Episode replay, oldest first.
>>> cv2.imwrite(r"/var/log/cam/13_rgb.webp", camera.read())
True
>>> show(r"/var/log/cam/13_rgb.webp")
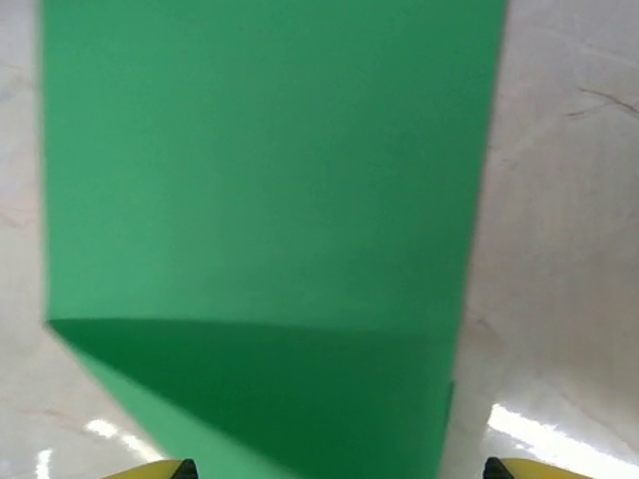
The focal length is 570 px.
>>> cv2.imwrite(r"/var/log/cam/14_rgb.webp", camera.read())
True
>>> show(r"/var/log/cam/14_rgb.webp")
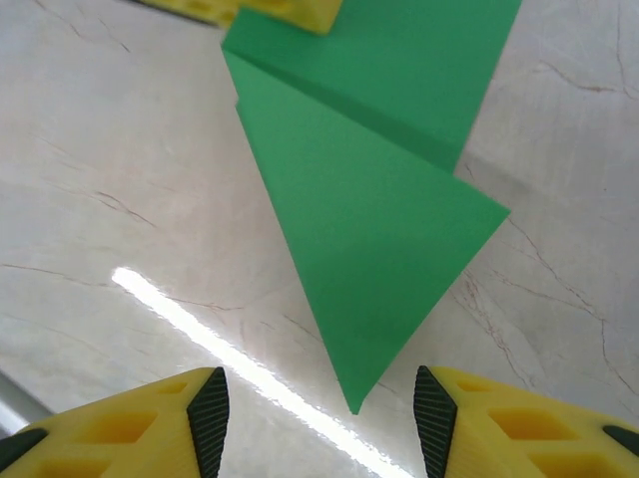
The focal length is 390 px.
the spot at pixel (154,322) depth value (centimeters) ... 16.9
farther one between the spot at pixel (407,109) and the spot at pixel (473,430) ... spot at pixel (407,109)
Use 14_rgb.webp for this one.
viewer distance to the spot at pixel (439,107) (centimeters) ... 15.7
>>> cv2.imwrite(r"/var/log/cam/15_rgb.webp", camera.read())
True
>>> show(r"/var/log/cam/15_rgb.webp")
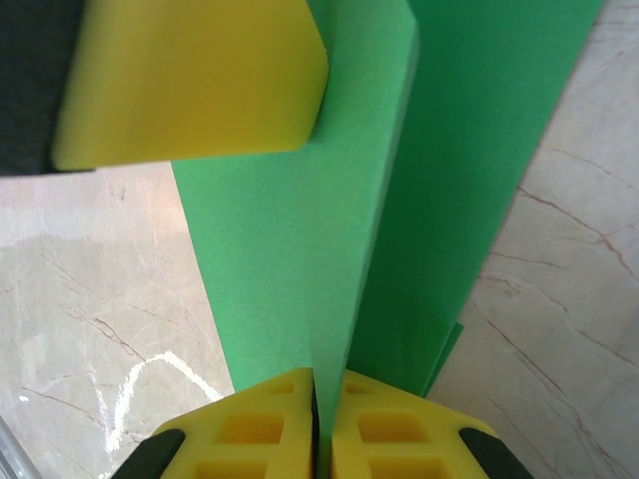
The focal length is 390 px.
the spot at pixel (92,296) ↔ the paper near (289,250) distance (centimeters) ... 9.6
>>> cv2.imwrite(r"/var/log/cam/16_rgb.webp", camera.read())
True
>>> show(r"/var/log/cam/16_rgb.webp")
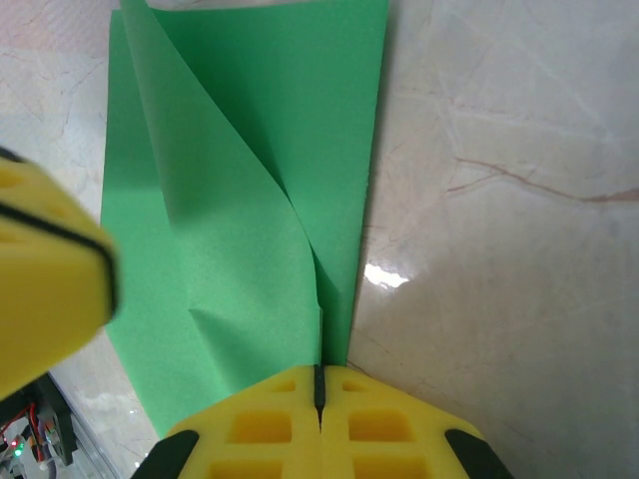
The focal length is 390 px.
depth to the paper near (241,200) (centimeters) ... 9.3
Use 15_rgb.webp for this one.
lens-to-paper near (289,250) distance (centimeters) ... 9.7
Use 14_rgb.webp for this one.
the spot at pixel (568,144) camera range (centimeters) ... 15.1
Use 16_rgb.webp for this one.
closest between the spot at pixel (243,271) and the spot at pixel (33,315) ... spot at pixel (33,315)
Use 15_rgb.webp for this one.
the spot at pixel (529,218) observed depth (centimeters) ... 7.1
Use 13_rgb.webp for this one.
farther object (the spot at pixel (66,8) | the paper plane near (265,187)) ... spot at pixel (66,8)
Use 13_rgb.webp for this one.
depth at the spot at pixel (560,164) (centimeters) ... 11.3
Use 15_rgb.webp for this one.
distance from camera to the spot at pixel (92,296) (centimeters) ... 14.8
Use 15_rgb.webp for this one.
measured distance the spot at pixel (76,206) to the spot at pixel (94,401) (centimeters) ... 7.7
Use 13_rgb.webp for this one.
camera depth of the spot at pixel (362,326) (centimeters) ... 13.7
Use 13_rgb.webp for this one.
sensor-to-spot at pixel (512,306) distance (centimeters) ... 12.1
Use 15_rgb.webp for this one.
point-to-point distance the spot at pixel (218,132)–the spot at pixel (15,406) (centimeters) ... 21.6
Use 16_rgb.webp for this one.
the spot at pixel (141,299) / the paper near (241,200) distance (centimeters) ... 7.0
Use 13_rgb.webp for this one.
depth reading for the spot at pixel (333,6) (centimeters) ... 13.1
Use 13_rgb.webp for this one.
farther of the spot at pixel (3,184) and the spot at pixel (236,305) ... spot at pixel (3,184)
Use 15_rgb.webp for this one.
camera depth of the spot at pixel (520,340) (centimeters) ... 7.3
